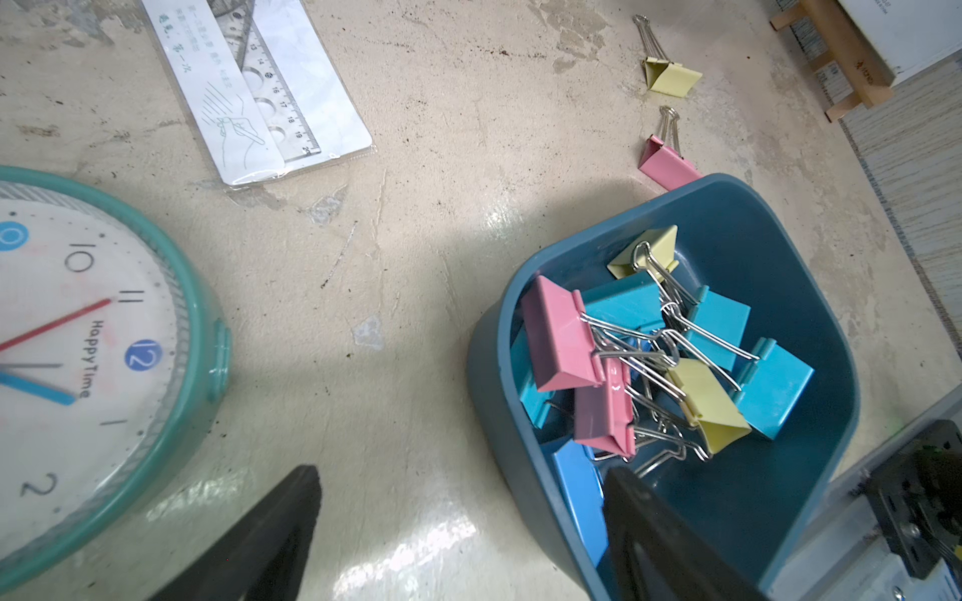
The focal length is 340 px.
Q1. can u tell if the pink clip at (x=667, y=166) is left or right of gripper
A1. Right

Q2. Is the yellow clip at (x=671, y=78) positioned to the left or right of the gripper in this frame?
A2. Right

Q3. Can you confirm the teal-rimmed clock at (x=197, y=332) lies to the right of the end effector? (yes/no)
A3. No

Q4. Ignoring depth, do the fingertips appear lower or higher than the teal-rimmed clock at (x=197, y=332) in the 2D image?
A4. Lower

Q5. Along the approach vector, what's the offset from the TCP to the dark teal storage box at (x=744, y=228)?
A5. 17.0cm

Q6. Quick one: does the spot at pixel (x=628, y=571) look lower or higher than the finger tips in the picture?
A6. Lower

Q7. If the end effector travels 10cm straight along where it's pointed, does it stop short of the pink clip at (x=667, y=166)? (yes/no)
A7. Yes

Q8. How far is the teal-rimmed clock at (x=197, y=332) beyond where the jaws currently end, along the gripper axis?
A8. 3.7cm

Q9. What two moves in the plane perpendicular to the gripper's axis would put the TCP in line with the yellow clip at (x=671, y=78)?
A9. Right: 19.0cm and up: 11.5cm

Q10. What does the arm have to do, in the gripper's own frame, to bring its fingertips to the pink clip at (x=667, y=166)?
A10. Right: 16.2cm, up: 5.1cm and forward: 23.2cm

